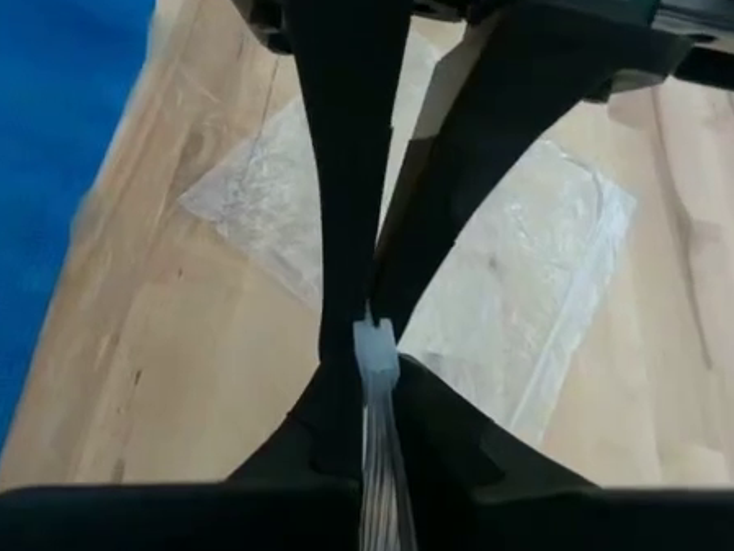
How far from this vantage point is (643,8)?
3.58 inches

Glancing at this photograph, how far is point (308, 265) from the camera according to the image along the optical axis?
253 mm

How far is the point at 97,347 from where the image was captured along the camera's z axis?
20.3cm

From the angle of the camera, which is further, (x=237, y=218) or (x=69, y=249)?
(x=237, y=218)

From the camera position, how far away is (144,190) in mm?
238

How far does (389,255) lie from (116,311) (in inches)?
6.13

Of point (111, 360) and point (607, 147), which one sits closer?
point (111, 360)

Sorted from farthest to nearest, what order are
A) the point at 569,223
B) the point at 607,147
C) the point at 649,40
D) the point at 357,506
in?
the point at 607,147, the point at 569,223, the point at 649,40, the point at 357,506

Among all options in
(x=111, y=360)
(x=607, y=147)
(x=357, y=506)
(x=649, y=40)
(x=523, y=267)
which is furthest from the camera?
(x=607, y=147)

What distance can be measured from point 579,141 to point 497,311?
15.3 centimetres

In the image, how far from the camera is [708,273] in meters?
0.351

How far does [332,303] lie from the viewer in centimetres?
10.4

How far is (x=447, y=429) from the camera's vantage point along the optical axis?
0.239 feet

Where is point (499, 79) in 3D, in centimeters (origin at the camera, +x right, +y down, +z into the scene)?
(2.1, -3.1, 8.7)

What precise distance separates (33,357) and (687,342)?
1.109 feet

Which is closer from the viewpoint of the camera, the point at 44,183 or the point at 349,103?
the point at 349,103

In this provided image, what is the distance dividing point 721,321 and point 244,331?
0.290m

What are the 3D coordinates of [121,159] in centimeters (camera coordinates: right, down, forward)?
(-11.6, -5.5, 24.1)

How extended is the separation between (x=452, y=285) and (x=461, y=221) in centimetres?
17.9

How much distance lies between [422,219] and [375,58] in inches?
1.18

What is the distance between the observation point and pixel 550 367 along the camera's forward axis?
10.93 inches

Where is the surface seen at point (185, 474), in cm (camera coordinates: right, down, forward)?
(-7.0, 7.7, 19.6)

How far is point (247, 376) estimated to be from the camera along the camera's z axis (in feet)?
0.724
